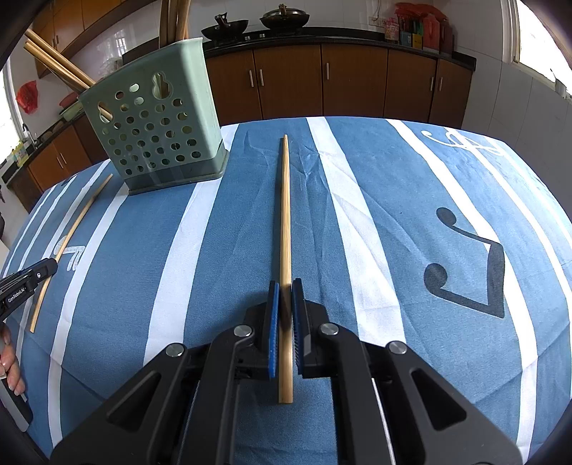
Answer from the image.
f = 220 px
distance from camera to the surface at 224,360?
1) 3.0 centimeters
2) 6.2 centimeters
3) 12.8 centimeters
2) 6.2 centimeters
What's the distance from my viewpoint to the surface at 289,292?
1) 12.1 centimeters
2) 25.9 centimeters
1) 12.1 centimeters
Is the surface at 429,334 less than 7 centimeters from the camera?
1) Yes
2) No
2) No
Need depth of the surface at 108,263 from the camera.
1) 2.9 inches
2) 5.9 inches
2) 5.9 inches
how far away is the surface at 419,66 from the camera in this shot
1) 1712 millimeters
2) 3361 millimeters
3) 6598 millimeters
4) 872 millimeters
4) 872 millimeters
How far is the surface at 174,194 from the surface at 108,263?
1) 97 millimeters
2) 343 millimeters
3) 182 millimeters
1) 97 millimeters
